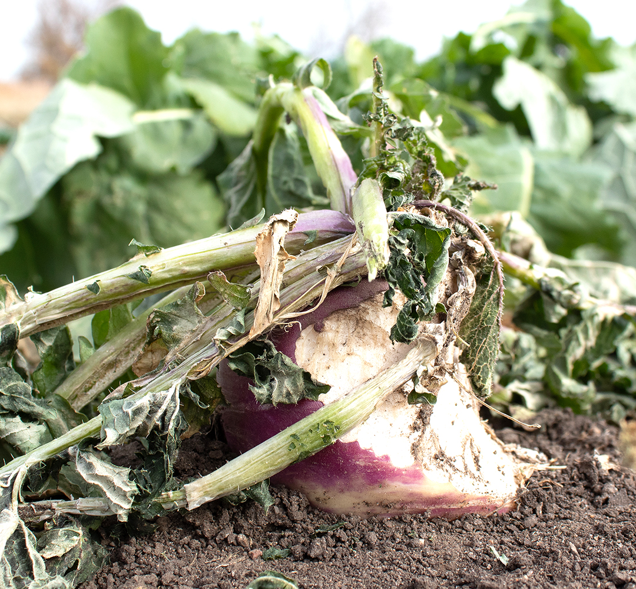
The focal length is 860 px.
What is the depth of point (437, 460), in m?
0.33
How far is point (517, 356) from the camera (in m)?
0.45
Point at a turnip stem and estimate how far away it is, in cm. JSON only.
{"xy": [299, 436], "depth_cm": 30.7}
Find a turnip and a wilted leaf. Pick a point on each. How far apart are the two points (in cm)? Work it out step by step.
Turnip: pixel (396, 431), depth ≈ 32.4 cm
Wilted leaf: pixel (271, 265), depth ≈ 29.9 cm
Difference in the image plane ≈ 7.7 cm
Depth difference = 32.4 - 29.9 = 2.5 cm
Straight-line distance = √(difference in the image plane² + depth difference²) = √(7.7² + 2.5²) = 8.1 cm
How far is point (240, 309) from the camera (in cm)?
31.7
